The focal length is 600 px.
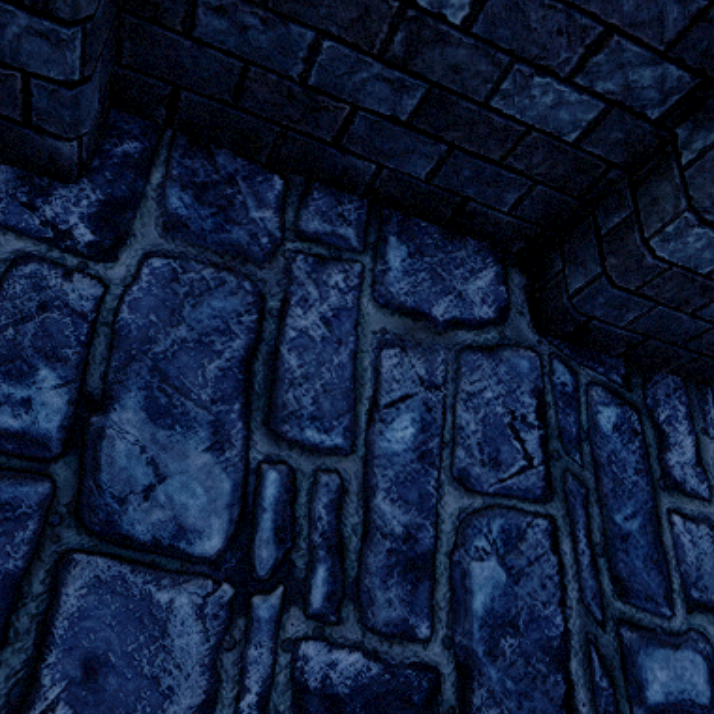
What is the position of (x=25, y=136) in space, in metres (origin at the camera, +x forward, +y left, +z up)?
(1.77, 0.96, 0.63)

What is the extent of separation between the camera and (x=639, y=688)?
193cm

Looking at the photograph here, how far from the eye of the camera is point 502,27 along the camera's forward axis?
1808mm

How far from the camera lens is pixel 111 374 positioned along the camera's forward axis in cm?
170

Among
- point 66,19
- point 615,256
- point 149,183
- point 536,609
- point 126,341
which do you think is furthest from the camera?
point 615,256

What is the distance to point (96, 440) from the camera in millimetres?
1603

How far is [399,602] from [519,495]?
0.61 m

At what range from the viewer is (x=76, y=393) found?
1638mm

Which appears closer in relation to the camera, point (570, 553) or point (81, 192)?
point (81, 192)

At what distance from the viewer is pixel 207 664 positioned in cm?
147

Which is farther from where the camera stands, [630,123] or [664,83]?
[630,123]

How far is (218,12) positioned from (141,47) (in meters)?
0.29

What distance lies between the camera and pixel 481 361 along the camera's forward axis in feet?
7.52

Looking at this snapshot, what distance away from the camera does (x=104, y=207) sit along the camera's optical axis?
1936 millimetres

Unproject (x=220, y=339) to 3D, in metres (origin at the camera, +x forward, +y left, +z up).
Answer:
(1.89, 0.43, 0.05)

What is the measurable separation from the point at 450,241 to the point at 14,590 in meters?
1.94

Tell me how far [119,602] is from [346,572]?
0.61 m

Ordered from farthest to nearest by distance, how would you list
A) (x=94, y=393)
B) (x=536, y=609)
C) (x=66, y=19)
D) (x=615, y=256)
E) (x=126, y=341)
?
1. (x=615, y=256)
2. (x=536, y=609)
3. (x=126, y=341)
4. (x=94, y=393)
5. (x=66, y=19)

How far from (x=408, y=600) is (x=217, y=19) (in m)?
1.82

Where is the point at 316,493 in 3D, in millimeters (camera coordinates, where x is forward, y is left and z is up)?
(1786, 122, -413)

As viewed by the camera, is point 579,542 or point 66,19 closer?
point 66,19

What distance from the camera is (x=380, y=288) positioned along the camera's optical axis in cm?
225

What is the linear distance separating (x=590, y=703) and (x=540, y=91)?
1.95 metres
